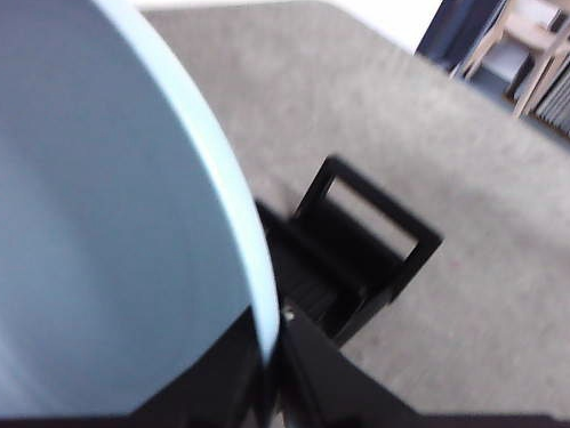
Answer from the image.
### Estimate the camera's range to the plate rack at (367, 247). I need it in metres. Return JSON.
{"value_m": 0.443}

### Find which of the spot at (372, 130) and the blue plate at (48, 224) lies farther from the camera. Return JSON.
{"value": "spot at (372, 130)"}

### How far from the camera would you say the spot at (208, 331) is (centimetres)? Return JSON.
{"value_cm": 14.3}

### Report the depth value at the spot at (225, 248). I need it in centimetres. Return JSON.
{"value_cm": 12.8}

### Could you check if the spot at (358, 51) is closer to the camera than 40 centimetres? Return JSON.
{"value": false}

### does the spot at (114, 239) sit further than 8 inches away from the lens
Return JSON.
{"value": false}

